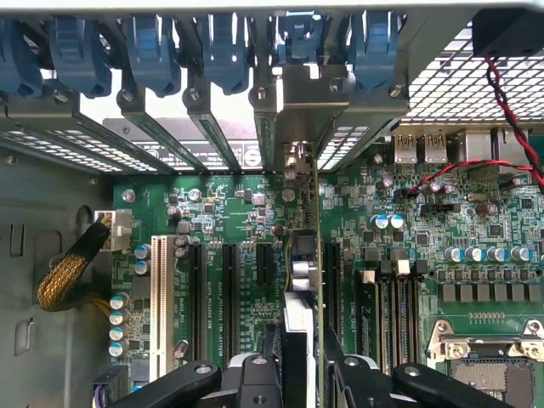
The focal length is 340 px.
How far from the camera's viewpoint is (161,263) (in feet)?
0.644

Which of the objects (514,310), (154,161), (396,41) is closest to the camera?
(396,41)

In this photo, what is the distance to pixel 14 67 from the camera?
8.9 centimetres

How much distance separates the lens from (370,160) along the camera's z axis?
0.688ft

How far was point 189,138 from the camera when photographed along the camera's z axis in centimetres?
14.2

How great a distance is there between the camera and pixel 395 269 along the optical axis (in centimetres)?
19.1

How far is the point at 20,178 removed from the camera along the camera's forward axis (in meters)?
0.144

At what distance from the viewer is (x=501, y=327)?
203 millimetres

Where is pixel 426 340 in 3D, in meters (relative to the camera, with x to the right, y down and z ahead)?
(0.095, 0.081, 0.203)

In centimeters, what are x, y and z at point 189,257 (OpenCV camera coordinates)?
(-4.9, 3.0, 20.4)

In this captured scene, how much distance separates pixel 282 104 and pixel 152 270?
0.138 meters

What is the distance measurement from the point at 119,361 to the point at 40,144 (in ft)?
0.450

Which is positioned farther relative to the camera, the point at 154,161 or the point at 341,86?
the point at 154,161

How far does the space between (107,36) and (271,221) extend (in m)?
0.137

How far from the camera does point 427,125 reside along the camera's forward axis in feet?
0.588

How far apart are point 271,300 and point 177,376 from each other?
0.365ft

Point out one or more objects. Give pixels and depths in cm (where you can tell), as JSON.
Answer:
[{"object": "braided yellow cable", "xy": [64, 272]}, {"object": "gpu", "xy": [300, 288]}, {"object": "green motherboard", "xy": [221, 212], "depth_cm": 21.0}, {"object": "CPU socket", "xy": [490, 356], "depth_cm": 20.0}]
